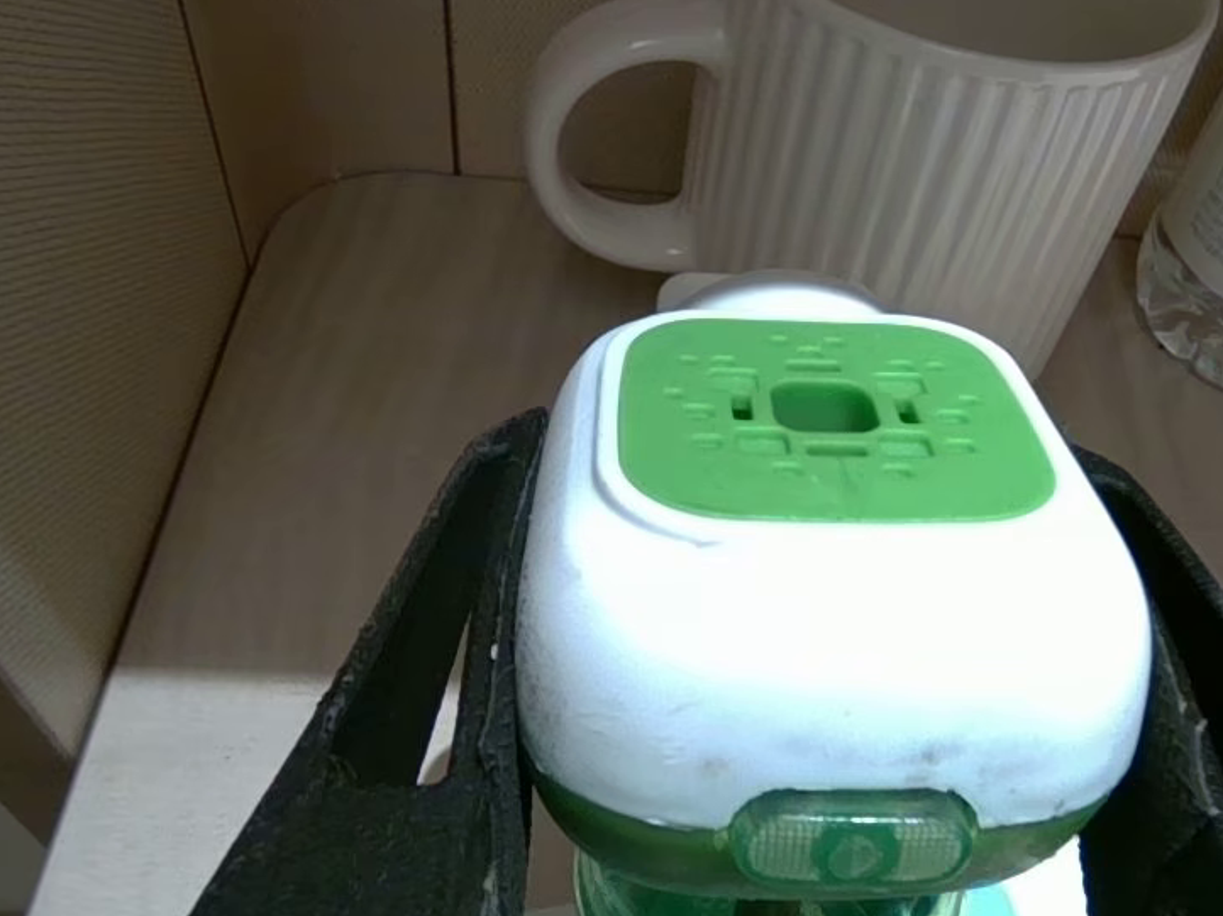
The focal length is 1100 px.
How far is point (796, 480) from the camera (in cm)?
8.9
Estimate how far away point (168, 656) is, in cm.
21.1
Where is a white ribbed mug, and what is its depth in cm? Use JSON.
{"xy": [957, 114], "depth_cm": 19.0}
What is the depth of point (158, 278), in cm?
22.5
